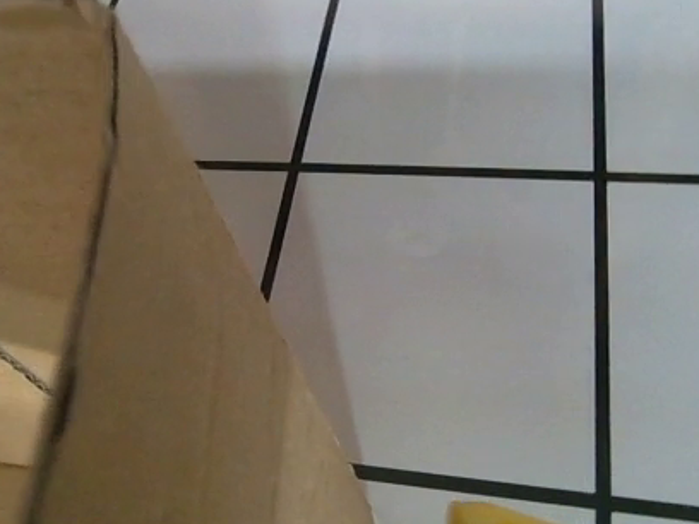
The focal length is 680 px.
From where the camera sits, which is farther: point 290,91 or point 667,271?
point 290,91

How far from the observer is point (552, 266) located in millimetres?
201

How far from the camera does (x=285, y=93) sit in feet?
0.83

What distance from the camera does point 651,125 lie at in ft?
0.72

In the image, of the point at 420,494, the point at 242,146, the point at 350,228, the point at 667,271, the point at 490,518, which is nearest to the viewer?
the point at 490,518

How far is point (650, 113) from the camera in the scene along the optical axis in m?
0.22

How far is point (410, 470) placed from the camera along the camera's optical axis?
177 millimetres

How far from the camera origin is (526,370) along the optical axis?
18.6 cm

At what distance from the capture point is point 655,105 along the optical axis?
224 millimetres

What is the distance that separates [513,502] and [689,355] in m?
0.06

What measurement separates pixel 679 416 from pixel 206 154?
0.566 feet

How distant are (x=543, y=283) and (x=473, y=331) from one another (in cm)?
2.6

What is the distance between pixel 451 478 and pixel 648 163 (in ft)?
0.38

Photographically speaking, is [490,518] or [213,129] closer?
[490,518]

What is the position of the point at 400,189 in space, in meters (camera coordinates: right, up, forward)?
(0.016, 0.024, 0.223)

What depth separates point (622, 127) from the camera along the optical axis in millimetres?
222

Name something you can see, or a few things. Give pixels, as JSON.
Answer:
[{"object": "upright side wall", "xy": [184, 439]}]

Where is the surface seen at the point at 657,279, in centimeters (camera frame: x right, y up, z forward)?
(8.8, -0.5, 19.4)
